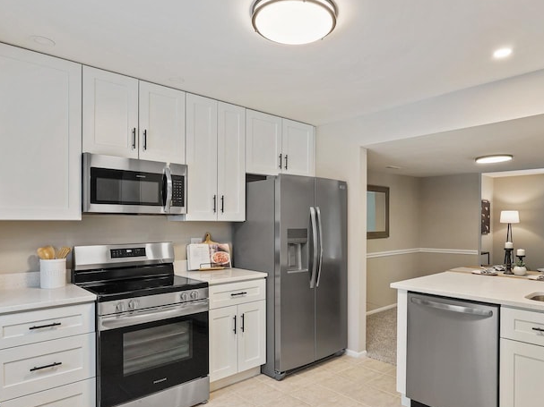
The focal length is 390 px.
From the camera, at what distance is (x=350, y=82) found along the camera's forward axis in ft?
10.0

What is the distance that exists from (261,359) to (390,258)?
3.41 meters

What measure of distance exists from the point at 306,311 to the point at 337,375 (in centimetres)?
62

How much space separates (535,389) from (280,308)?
75.4 inches

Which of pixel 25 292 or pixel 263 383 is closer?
pixel 25 292

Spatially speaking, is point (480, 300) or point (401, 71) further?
point (401, 71)

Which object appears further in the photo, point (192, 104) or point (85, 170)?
point (192, 104)

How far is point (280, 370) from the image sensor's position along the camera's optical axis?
11.0ft

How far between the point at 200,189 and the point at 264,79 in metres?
1.05

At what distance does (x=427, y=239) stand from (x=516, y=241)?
6.76ft

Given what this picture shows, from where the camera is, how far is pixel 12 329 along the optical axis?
225 centimetres

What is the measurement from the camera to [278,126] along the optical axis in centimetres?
399

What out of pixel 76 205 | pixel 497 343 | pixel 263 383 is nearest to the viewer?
pixel 497 343

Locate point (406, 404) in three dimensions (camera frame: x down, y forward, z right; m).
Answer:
(1.50, 2.80, 1.00)

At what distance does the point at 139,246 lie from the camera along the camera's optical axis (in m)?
3.30

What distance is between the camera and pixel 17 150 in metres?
2.55

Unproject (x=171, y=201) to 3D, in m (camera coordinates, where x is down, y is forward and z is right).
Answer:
(-0.01, 3.16, -0.78)

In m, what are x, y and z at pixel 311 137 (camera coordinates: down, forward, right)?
(-0.71, 4.32, 0.44)

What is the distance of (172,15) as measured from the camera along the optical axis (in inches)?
85.5

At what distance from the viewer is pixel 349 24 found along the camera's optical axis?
220 cm

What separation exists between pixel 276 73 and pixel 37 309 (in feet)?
7.11

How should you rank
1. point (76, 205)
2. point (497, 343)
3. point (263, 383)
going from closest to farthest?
point (497, 343) → point (76, 205) → point (263, 383)

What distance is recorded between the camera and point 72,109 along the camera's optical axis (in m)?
2.77
